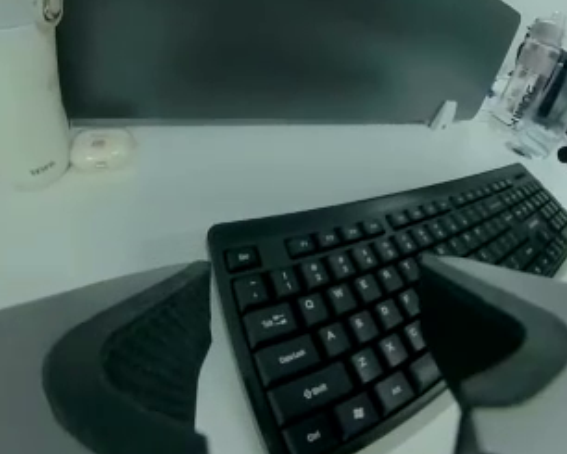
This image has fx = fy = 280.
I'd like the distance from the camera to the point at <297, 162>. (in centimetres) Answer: 30.5
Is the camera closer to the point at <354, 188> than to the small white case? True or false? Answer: False.
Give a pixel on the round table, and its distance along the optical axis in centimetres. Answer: Not in view.
